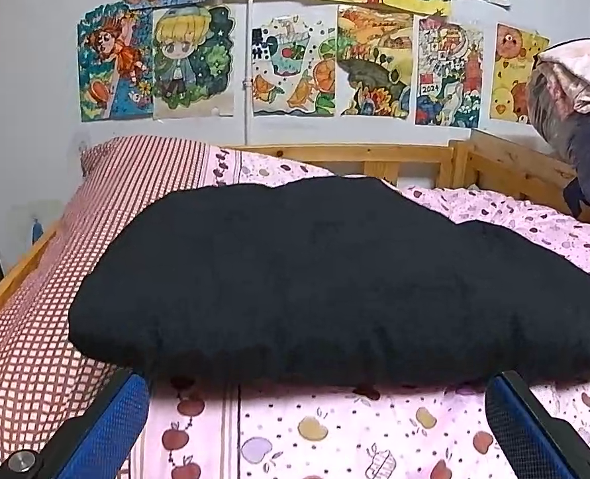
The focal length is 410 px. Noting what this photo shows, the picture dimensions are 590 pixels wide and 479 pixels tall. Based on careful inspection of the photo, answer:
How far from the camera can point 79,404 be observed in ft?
0.884

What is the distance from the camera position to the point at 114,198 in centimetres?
55.9

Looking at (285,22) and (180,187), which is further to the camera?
(285,22)

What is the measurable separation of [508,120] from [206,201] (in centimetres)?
137.8

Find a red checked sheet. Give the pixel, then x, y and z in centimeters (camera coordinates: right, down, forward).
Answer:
(46, 327), at (-24.5, 8.3, 34.1)

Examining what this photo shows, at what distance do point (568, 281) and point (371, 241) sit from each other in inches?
9.41

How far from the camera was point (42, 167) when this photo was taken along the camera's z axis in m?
1.185

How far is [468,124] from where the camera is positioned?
1.323 m

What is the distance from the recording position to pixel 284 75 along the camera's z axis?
1.190 meters

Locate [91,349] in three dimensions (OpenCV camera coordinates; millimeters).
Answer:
(-119, 63, 211)

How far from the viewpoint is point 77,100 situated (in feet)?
3.685

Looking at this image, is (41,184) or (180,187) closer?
(180,187)

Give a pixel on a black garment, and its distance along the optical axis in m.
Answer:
(344, 288), 0.254 m

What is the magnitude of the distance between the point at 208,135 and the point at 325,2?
555 millimetres

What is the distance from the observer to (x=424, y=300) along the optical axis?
0.849 feet

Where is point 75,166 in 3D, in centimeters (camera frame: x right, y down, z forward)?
(-73.2, -24.8, 120.5)

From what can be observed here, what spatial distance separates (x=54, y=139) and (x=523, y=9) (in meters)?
1.709

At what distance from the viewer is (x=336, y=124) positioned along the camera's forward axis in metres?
1.275

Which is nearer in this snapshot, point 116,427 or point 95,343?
point 116,427
